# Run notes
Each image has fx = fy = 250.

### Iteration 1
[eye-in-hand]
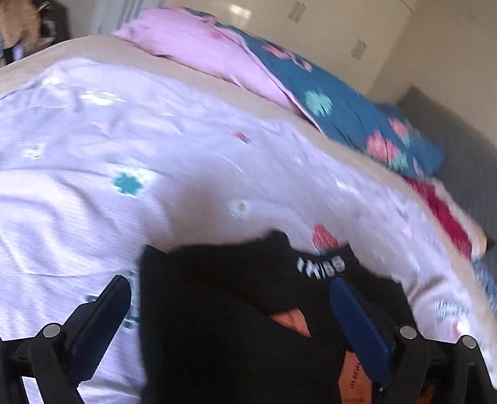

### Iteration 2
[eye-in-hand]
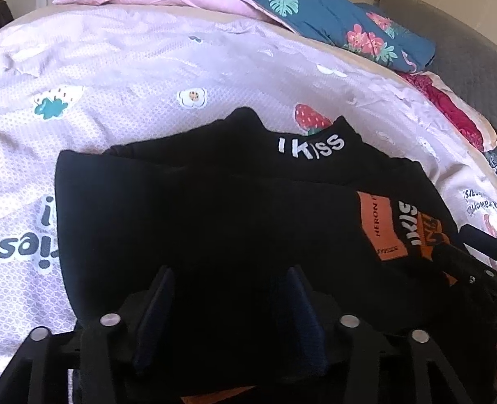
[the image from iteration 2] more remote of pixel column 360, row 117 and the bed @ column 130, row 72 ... pixel column 360, row 117
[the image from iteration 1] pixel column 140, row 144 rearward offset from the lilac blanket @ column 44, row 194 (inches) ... 6
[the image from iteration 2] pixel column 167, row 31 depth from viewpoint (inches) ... 15
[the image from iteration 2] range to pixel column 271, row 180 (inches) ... 8
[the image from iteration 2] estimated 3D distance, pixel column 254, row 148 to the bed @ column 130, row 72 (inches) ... 8
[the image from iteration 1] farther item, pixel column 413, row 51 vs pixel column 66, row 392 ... pixel column 413, row 51
